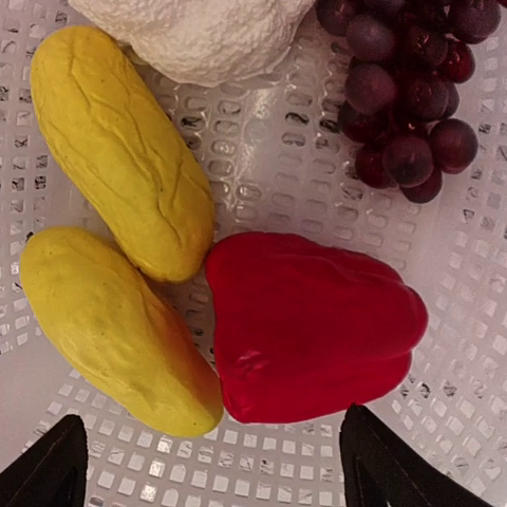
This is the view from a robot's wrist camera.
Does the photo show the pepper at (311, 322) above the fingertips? yes
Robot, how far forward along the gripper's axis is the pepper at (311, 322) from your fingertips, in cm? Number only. 3.0
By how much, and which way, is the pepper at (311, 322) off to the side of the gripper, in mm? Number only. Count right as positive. 33
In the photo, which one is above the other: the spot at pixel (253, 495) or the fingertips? the fingertips
